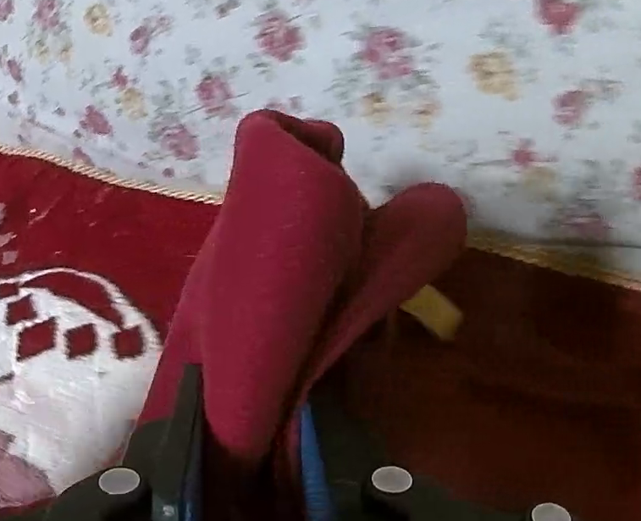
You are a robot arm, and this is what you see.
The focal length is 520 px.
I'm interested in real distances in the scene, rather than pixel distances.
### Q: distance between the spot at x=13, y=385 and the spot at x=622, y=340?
Roughly 14.0 in

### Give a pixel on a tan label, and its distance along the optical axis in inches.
x=433, y=313, 10.5 in

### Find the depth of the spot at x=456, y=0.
Roughly 9.2 in

